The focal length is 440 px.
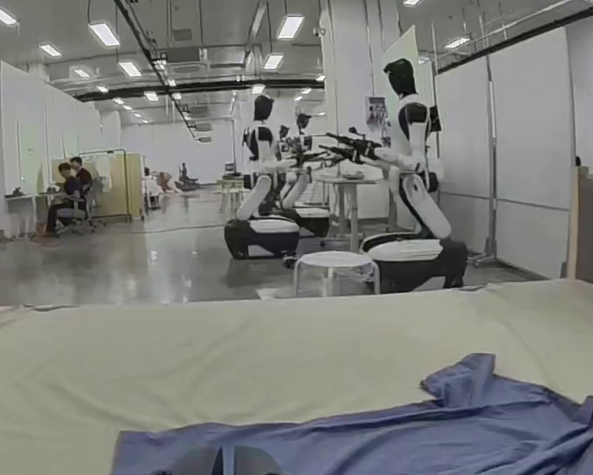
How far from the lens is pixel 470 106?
12.562 ft

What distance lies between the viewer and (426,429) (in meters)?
0.545

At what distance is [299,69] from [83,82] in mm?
4294

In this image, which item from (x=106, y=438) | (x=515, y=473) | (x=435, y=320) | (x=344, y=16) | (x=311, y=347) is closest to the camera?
(x=515, y=473)

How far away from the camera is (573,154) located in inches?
101.57

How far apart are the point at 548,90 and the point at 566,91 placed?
0.669 ft

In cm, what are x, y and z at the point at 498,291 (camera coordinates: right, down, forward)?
(62.5, 15.7, 126.7)

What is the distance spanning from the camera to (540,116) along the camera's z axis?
287.7cm

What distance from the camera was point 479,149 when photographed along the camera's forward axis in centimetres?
377.8

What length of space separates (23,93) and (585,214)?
837.0 centimetres

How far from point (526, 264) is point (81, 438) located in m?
3.414

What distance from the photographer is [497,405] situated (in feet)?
1.906

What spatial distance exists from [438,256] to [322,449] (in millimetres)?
2431

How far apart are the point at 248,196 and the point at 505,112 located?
245.2cm

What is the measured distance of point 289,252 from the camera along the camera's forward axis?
420.2 centimetres

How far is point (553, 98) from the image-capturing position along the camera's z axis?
270.6 cm

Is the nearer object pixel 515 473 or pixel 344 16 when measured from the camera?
pixel 515 473

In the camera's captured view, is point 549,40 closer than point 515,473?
No

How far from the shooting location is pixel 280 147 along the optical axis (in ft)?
14.073

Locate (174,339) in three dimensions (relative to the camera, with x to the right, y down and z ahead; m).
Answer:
(-0.259, 0.220, 0.899)

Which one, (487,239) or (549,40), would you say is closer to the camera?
(549,40)

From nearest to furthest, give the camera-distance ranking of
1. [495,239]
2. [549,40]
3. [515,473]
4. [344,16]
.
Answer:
1. [515,473]
2. [549,40]
3. [495,239]
4. [344,16]

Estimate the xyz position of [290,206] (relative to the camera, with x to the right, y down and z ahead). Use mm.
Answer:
(-68, -392, 5562)
